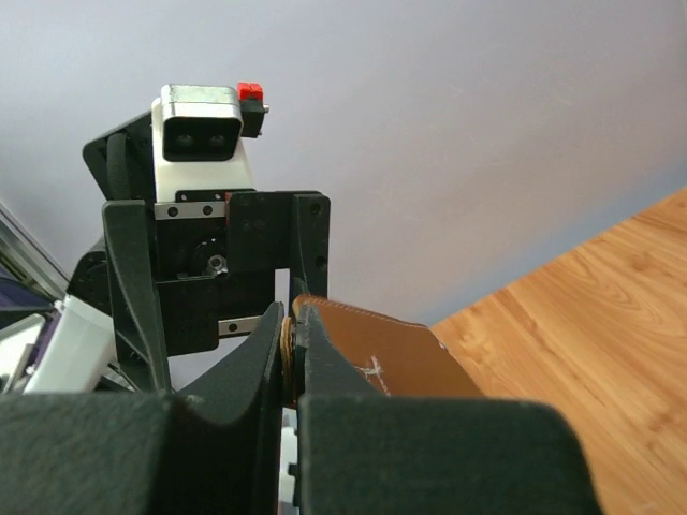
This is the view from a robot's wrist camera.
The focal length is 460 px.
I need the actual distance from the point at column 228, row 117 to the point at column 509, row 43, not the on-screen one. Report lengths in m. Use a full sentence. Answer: Taking depth into account, the point at column 228, row 117 and the point at column 509, row 43 are 0.574 meters apart.
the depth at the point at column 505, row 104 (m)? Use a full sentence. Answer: The point at column 505, row 104 sits 0.705 meters from the camera.
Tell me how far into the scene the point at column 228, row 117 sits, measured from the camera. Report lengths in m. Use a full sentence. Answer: From where the picture was taken, the point at column 228, row 117 is about 0.239 meters away.
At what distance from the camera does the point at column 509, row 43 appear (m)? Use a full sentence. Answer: From the lens, the point at column 509, row 43 is about 0.672 meters away.
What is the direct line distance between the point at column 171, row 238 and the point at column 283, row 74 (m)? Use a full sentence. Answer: The point at column 171, row 238 and the point at column 283, row 74 sit about 0.446 meters from each other.
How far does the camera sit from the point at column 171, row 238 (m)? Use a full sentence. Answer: The picture puts the point at column 171, row 238 at a depth of 0.261 meters.
